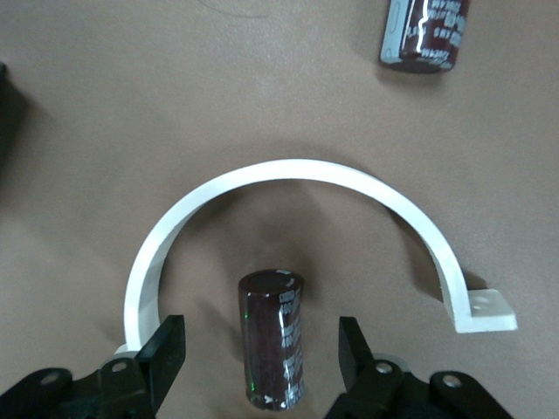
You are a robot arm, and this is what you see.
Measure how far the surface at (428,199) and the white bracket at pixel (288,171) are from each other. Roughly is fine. 68 mm.
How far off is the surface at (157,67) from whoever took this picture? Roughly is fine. 156 mm.
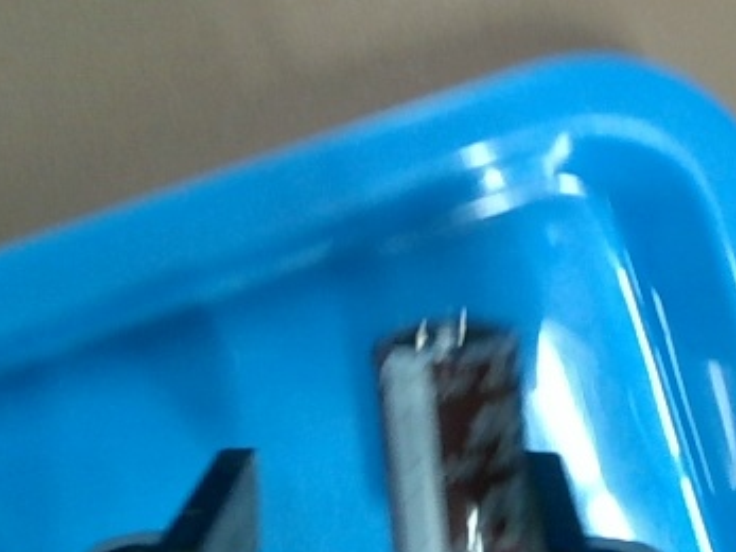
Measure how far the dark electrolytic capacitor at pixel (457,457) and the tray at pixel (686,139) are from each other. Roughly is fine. 69 mm.
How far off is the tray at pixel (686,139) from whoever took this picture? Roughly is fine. 140 mm.
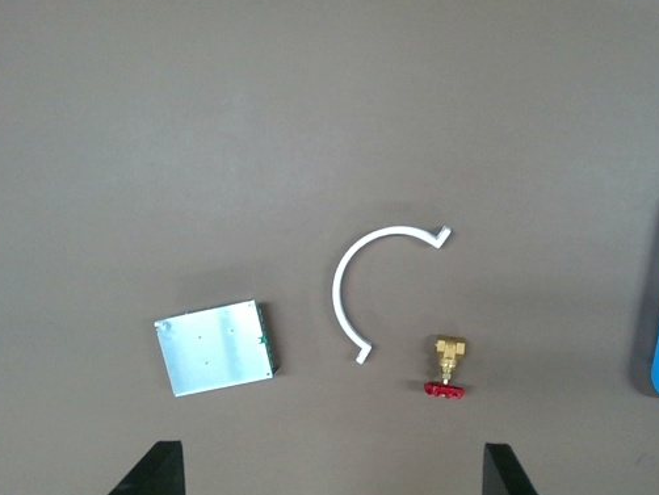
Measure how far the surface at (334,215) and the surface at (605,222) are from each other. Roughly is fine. 335 mm.
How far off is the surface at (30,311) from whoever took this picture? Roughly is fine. 692 mm.
